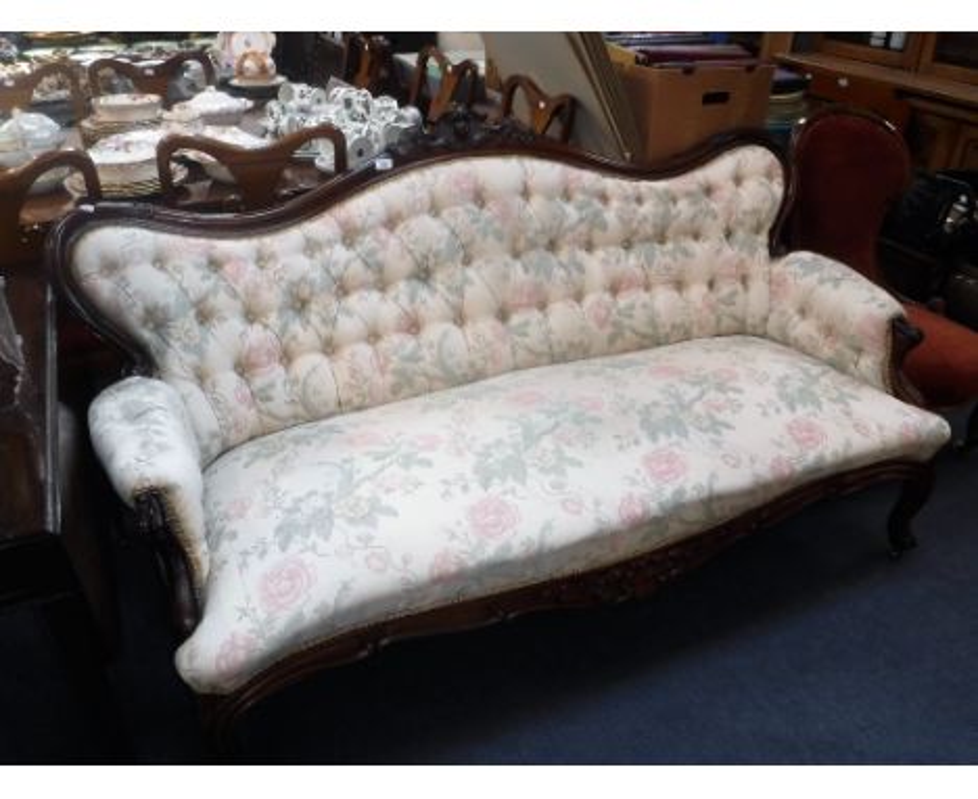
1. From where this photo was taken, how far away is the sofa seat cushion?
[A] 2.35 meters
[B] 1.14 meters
[A] 2.35 meters
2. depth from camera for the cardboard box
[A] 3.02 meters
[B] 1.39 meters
[A] 3.02 meters
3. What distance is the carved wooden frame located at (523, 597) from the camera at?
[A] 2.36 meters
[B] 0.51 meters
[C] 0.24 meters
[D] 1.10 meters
[A] 2.36 meters
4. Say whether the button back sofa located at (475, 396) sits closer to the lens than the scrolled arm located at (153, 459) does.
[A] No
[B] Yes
[A] No
